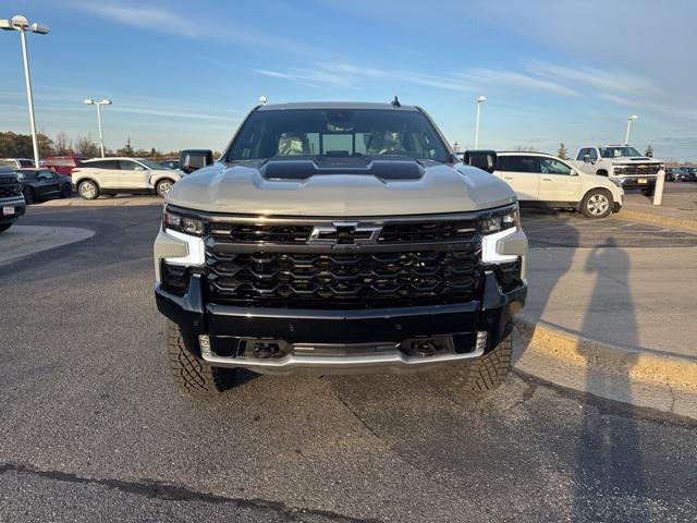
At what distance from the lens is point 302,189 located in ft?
8.69

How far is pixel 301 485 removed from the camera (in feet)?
8.52

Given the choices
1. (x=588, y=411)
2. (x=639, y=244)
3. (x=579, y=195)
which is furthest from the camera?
(x=579, y=195)

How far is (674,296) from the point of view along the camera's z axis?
5680 millimetres

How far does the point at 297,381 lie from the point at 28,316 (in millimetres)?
3345

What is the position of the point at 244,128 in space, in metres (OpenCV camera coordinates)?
(-0.87, -1.11, 4.31)

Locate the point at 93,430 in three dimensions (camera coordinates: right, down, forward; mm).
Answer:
(-1518, 1007, 3078)

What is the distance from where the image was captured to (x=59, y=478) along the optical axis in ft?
8.57

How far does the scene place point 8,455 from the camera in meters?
2.81

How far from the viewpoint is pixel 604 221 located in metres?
13.4

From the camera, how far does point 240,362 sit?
2.72m

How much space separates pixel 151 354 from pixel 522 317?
3.28 metres

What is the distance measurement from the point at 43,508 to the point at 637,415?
337 centimetres

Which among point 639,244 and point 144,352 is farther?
point 639,244

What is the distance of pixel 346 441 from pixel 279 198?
1451 mm

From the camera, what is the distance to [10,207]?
406 inches

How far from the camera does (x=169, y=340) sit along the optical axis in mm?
3221

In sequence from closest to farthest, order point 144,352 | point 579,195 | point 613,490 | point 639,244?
point 613,490 < point 144,352 < point 639,244 < point 579,195

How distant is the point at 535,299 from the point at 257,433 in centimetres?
354

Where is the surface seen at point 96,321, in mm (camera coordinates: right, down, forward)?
(-2519, 604, 5172)

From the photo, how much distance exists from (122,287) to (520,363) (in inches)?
194

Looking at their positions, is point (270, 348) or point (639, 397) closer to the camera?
point (270, 348)

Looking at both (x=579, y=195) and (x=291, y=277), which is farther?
(x=579, y=195)
